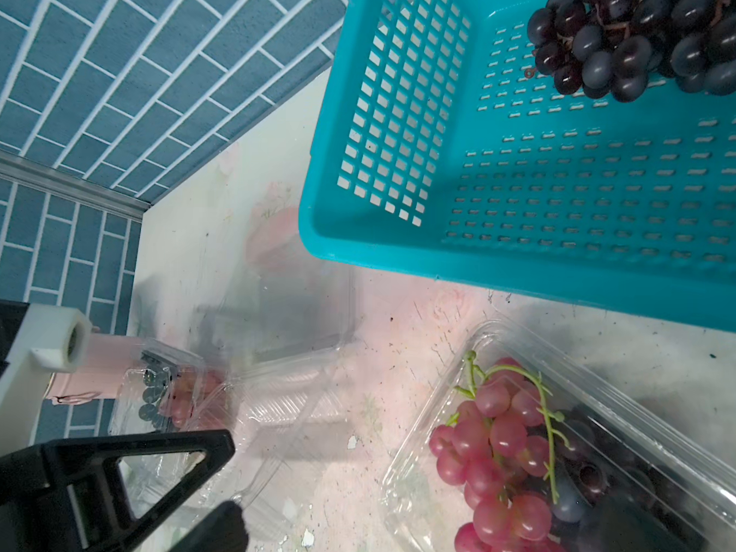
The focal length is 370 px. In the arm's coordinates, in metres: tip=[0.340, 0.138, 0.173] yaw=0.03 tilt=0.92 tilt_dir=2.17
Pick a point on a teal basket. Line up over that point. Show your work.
Teal basket: at (621, 219)
Where the gripper would land: (533, 467)
Gap right in the picture ≈ 0.047 m
Gap up in the picture ≈ 0.131 m
Picture right, in the arm's axes = (cos(yaw), sin(yaw)) = (cos(0.03), sin(0.03)) = (1.000, 0.030)
Picture up, in the arm's axes = (-sin(yaw), cos(yaw)) = (-0.030, 1.000)
Move = gap right × picture right + gap up × picture up = 0.047 × (1.000, 0.030) + 0.131 × (-0.030, 1.000) = (0.043, 0.132) m
New position = tip + move = (0.340, 0.138) + (0.043, 0.132) = (0.383, 0.270) m
Length of the move = √(0.043² + 0.132²) = 0.139 m
Lined up already (within 0.02 m)? 0.139 ≥ 0.02, so no
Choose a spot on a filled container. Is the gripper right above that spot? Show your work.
Filled container: at (583, 477)
Where the gripper would land: (533, 467)
Gap right in the picture ≈ 0.021 m
Gap up in the picture ≈ -0.004 m
Picture right, in the arm's axes = (cos(yaw), sin(yaw)) = (cos(0.03), sin(0.03)) = (1.000, 0.030)
Picture up, in the arm's axes = (-sin(yaw), cos(yaw)) = (-0.030, 1.000)
Move = gap right × picture right + gap up × picture up = 0.021 × (1.000, 0.030) + (-0.004) × (-0.030, 1.000) = (0.021, -0.003) m
New position = tip + move = (0.340, 0.138) + (0.021, -0.003) = (0.361, 0.135) m
Length of the move = √(0.021² + (-0.003)²) = 0.021 m
Lined up (within 0.02 m)? 0.021 ≥ 0.02, so no
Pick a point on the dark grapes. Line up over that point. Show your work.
Dark grapes: at (707, 31)
Where the gripper would land: (533, 467)
Gap right in the picture ≈ 0.098 m
Gap up in the picture ≈ 0.197 m
Picture right, in the arm's axes = (cos(yaw), sin(yaw)) = (cos(0.03), sin(0.03)) = (1.000, 0.030)
Picture up, in the arm's axes = (-sin(yaw), cos(yaw)) = (-0.030, 1.000)
Move = gap right × picture right + gap up × picture up = 0.098 × (1.000, 0.030) + 0.197 × (-0.030, 1.000) = (0.092, 0.200) m
New position = tip + move = (0.340, 0.138) + (0.092, 0.200) = (0.432, 0.338) m
Length of the move = √(0.092² + 0.200²) = 0.220 m
Lined up already (within 0.02 m)? 0.220 ≥ 0.02, so no
